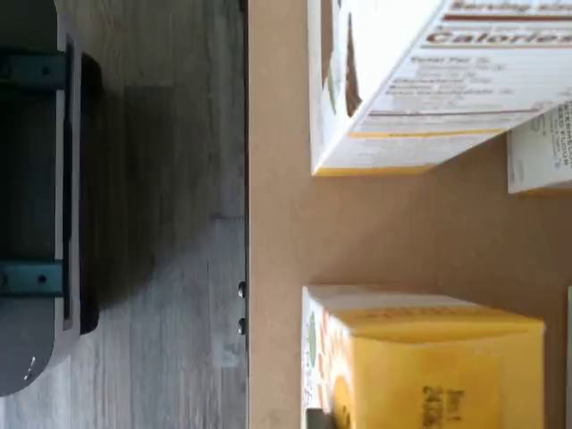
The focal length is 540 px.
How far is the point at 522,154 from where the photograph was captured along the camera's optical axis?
0.24m

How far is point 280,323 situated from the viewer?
250 millimetres

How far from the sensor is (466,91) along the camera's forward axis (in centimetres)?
11.7

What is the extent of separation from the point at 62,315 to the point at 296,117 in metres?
0.50

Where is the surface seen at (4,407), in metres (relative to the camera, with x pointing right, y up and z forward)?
(-0.493, -0.312, 0.920)

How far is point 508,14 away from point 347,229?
17.8cm

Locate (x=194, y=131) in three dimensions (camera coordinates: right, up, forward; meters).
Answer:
(-0.178, 0.166, 0.969)

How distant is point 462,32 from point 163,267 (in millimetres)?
911

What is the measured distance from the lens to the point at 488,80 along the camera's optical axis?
0.11 meters

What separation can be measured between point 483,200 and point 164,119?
798 millimetres

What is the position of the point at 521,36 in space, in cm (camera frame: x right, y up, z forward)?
(3.6, 3.0, 8.7)

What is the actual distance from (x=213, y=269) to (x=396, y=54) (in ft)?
2.90

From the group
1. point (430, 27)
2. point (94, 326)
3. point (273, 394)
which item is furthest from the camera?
point (94, 326)

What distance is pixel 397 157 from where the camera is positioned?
0.676 ft

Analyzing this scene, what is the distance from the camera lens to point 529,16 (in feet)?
0.26

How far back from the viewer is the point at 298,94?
0.836ft

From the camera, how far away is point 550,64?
0.10 metres

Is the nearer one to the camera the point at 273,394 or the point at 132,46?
the point at 273,394

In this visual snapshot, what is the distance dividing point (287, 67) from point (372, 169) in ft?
0.21

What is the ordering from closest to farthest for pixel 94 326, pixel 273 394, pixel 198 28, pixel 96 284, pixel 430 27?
pixel 430 27 → pixel 273 394 → pixel 94 326 → pixel 96 284 → pixel 198 28

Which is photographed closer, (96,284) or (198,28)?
(96,284)

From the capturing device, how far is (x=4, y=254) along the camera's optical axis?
62.3 centimetres

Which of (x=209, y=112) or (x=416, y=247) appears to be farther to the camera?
(x=209, y=112)
